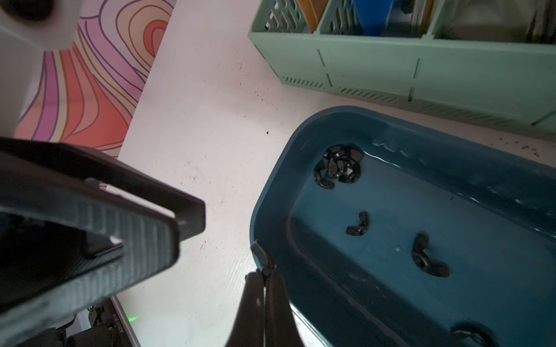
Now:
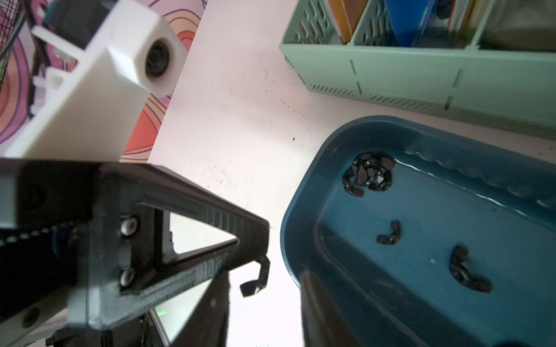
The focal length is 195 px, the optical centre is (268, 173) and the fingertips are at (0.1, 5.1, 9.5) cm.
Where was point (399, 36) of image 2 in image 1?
[366, 29]
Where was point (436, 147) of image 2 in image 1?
[400, 138]
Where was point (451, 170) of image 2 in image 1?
[414, 160]
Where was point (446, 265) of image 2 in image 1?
[409, 253]
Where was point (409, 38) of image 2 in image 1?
[375, 31]
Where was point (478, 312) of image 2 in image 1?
[437, 296]
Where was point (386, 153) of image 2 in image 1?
[355, 145]
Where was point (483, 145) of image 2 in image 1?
[440, 133]
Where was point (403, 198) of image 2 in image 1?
[371, 189]
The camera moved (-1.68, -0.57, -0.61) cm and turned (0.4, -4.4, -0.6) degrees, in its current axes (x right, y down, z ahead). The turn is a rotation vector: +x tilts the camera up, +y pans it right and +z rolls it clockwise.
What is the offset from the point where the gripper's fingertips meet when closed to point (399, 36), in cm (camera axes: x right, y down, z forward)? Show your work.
Match in image 1: (366, 29)
Lens distortion: small, but non-square pixels can throw off triangulation
Depth by eye ≈ 19.4 cm
Right of the camera ≈ 13.1 cm
Down from the camera ≈ -12.8 cm
From the fingertips = (right, down, depth) - fingertips = (13.1, -12.8, 19.4) - (0.1, 5.1, 9.5) = (13.0, -17.9, 9.9) cm
Between the fingers? no
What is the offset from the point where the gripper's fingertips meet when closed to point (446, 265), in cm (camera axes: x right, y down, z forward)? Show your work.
Match in image 1: (409, 253)
Lens distortion: small
With the camera's turn undone = (409, 253) rotated by (-0.4, 4.4, 0.6) degrees = (433, 261)
Disparity in x = 433 - 446 = -13 px
Pixels from centre = 433 - 268 = 165 px
Depth = (focal length · move right - pixels from centre · move ahead) / disparity = (195 · (-1.68) - 165 · (-0.61)) / (-13) = (-327.6 - (-100.65)) / (-13) = -226.95 / (-13) = 17.5 cm
Right of the camera ≈ 16.1 cm
Down from the camera ≈ 7.7 cm
From the fingertips = (right, down, depth) - fingertips = (16.1, 7.7, 17.5) - (0.1, 5.1, 9.5) = (16.0, 2.6, 8.0) cm
Between the fingers? no
